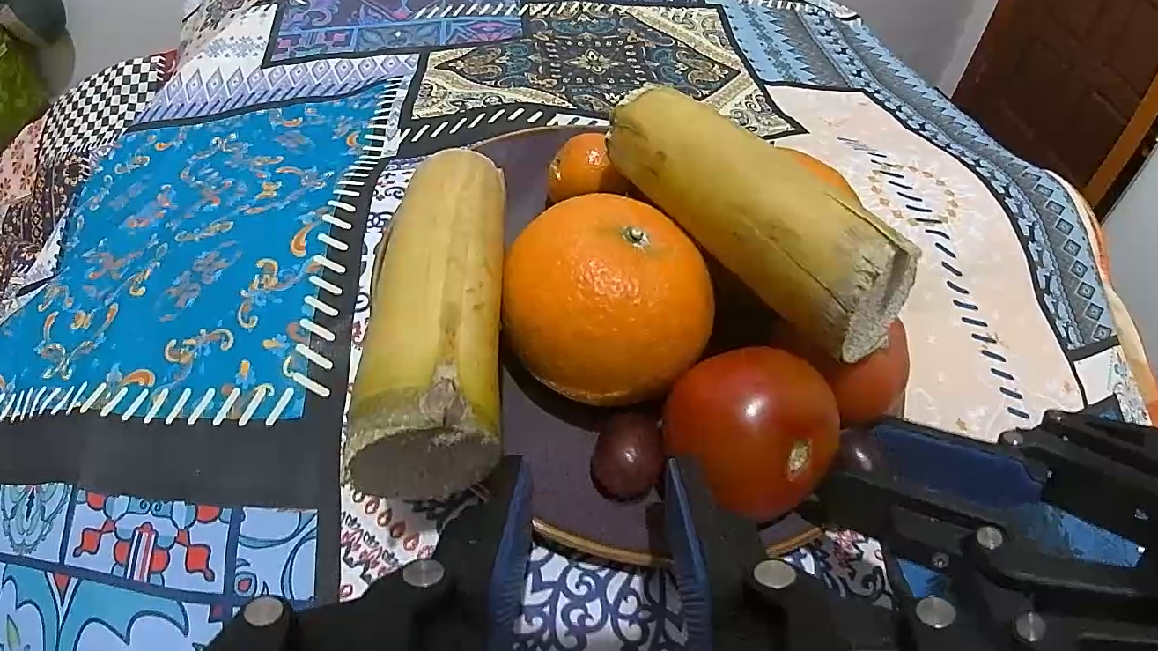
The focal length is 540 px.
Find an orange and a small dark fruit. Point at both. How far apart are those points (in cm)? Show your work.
Orange: pixel (608, 292), depth ≈ 13.9 cm
Small dark fruit: pixel (627, 463), depth ≈ 13.9 cm
Gap across the image ≈ 4.5 cm
Depth gap = 13.9 − 13.9 = 0.0 cm
Total distance = √(gap across the image² + depth gap²) = √(4.5² + 0.0²) = 4.5 cm
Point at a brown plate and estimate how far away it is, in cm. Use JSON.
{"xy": [544, 427], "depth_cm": 15.7}
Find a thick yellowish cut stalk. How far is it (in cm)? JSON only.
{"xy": [426, 411], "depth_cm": 9.7}
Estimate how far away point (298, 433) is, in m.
0.14
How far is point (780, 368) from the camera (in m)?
0.13
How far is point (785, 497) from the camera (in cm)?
12.5
